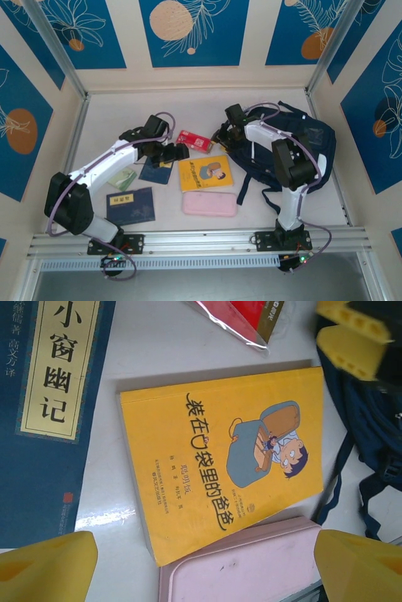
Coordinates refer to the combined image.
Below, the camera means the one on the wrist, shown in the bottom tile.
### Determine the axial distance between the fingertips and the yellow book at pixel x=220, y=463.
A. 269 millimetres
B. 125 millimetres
B

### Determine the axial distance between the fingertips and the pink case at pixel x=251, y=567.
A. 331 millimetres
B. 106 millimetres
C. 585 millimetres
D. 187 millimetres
B

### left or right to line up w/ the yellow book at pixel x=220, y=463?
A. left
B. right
B

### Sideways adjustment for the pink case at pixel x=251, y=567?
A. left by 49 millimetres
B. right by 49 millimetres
B

